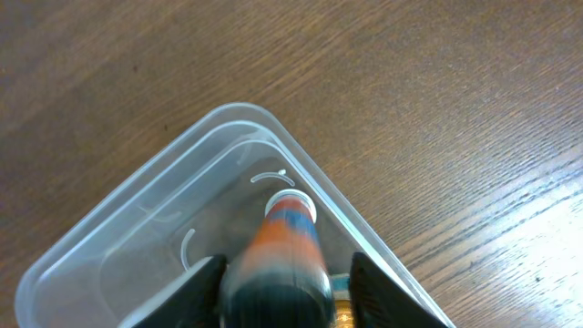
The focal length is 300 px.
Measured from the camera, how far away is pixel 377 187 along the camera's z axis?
20.6 cm

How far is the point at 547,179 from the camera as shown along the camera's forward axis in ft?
0.647

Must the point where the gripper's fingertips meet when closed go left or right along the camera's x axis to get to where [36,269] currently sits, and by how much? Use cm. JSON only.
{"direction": "left", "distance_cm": 10.2}

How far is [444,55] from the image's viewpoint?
0.206m

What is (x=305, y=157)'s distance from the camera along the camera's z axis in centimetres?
21.1

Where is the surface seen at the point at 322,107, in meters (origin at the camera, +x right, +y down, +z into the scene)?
(0.022, -0.040, 0.212)

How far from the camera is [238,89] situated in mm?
217

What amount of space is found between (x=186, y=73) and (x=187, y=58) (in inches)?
0.44

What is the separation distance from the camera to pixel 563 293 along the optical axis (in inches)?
7.62

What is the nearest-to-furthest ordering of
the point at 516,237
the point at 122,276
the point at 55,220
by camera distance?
the point at 122,276, the point at 516,237, the point at 55,220

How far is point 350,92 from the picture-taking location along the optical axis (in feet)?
0.691

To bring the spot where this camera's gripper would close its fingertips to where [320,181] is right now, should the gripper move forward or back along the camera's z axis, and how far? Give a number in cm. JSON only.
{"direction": "forward", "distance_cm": 11.4}

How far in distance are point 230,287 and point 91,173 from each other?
0.656 feet

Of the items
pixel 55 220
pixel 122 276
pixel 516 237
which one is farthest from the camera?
pixel 55 220

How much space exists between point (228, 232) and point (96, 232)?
0.335 ft

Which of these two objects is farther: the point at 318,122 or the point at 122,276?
the point at 318,122

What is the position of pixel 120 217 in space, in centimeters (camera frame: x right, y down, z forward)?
(-7.2, 2.2, 12.3)

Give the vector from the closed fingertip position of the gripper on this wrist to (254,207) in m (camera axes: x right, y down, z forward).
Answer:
(-0.026, -0.003, 0.117)

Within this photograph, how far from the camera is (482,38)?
0.672 ft

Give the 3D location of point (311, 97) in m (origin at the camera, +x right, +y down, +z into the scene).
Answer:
(0.014, -0.048, 0.213)

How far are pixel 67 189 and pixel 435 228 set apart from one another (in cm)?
27.3

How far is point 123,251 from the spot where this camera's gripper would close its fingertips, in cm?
10.7

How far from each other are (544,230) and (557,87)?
0.320ft

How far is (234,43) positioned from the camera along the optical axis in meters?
0.219

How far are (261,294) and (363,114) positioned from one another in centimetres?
16.0

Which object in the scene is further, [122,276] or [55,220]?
[55,220]
